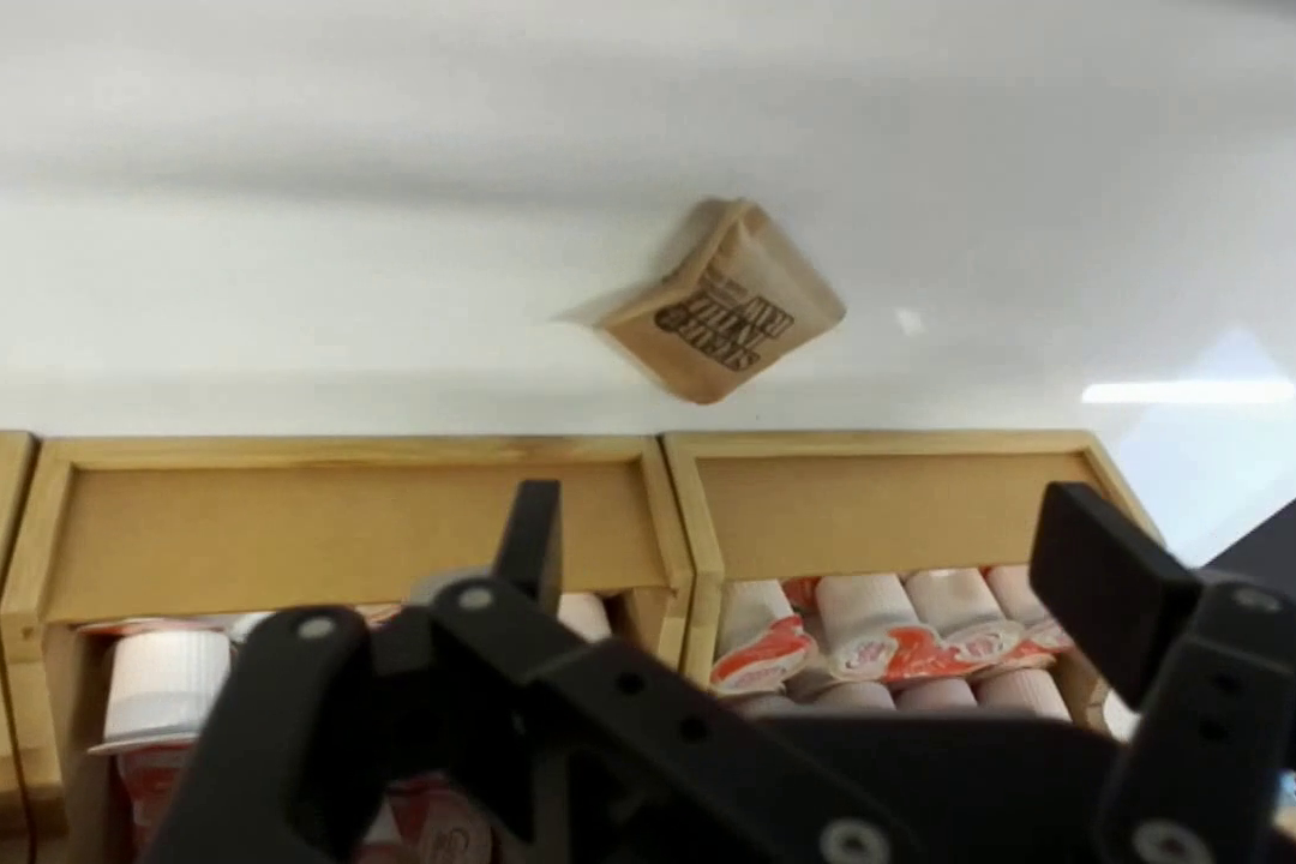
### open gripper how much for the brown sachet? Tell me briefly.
Around 50 millimetres, I'd say.

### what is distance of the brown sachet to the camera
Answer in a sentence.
It's 221 millimetres away.

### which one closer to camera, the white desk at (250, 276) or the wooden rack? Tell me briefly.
Going with the white desk.

